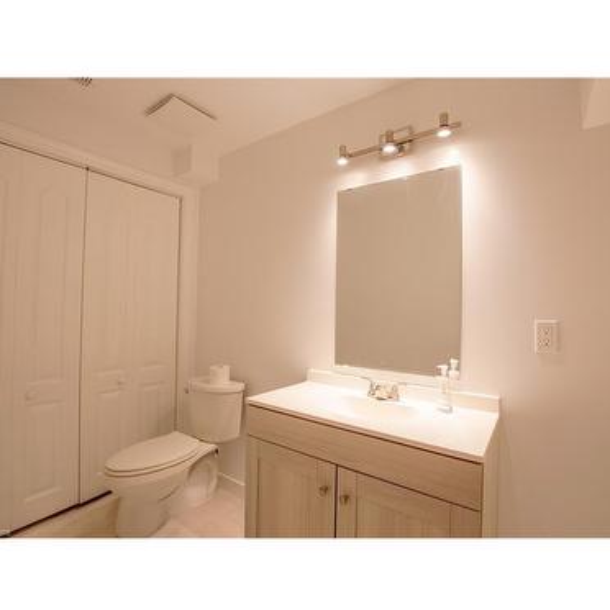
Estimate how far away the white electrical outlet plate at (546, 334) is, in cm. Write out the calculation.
Opposite edges: (546, 319), (546, 353)
Physical size ≈ 11.9 cm
Size in the image = 353 − 319 = 34 px
Focal length ≈ 280 px
Distance = focal length × physical size ÷ size in the image = 280 × 11.9 ÷ 34 = 98.0 cm
